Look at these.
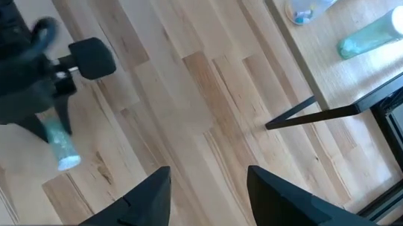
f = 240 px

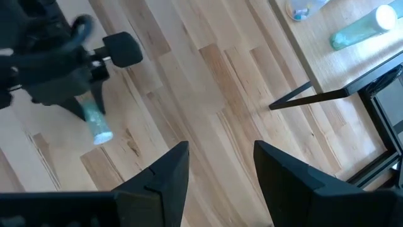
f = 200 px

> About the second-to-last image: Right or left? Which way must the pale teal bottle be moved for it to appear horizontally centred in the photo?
left
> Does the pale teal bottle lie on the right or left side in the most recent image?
right
